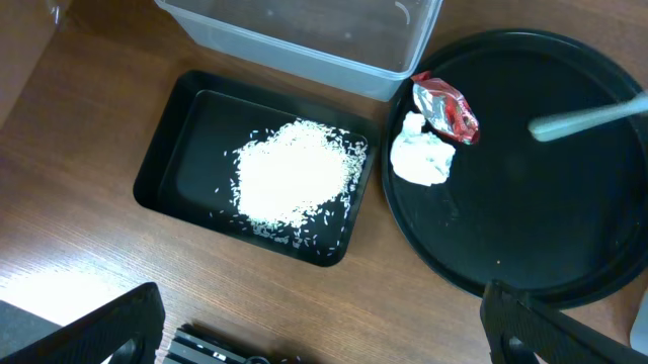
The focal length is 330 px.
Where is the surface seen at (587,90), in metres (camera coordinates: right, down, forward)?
(0.356, -0.124, 0.440)

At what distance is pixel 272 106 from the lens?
446 millimetres

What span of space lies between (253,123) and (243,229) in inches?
5.55

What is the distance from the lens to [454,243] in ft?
1.351

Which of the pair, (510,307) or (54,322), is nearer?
(510,307)

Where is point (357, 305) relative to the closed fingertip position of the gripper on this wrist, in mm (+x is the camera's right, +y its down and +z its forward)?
(42, 118, 307)

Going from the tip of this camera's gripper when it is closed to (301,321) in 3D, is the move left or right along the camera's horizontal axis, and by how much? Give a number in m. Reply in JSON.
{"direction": "left", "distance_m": 0.028}

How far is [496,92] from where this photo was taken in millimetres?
443

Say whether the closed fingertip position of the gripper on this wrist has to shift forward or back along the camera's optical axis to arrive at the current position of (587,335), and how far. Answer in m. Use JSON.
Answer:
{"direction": "back", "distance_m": 0.033}

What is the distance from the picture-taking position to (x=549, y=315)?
70 mm

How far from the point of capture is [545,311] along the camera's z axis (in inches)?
2.82

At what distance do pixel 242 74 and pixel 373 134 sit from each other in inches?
7.91

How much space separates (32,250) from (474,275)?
1.856 ft

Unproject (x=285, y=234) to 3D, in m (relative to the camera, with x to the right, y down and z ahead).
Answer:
(-0.050, 0.066, 0.419)

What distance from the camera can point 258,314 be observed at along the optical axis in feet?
1.321

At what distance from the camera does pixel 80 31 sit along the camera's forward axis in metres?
0.476

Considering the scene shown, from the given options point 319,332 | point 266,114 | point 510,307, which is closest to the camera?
point 510,307

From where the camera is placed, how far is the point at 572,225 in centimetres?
41.2

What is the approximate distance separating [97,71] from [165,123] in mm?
155

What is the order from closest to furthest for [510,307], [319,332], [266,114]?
1. [510,307]
2. [319,332]
3. [266,114]

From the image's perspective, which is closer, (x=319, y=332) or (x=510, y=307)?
(x=510, y=307)

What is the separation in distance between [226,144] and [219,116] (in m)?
0.040

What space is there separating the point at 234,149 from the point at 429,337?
342 mm

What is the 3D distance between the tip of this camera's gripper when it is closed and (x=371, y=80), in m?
0.328

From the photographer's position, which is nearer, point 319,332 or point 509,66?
point 319,332

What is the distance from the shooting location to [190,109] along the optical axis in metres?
0.449

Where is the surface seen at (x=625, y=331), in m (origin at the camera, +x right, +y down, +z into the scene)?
(0.362, 0.180, 0.393)
